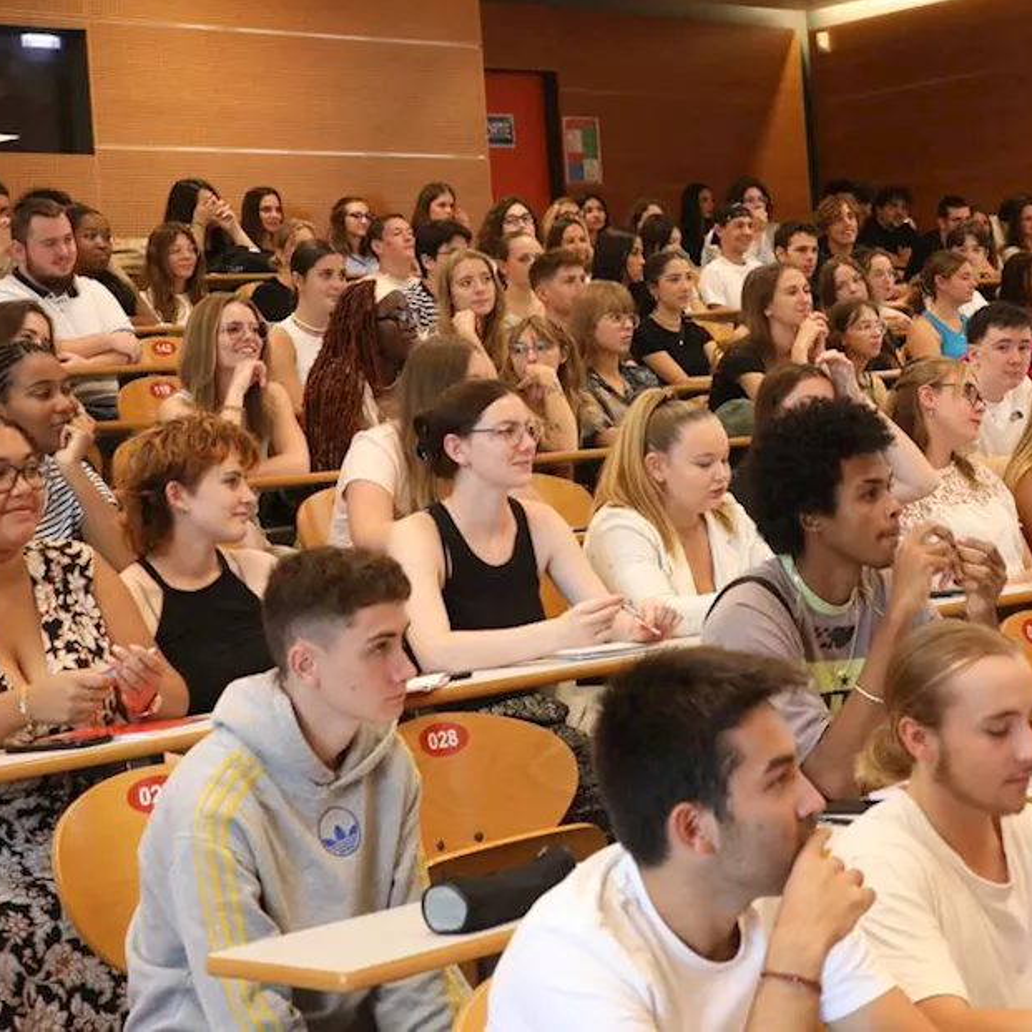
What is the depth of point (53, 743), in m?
3.400
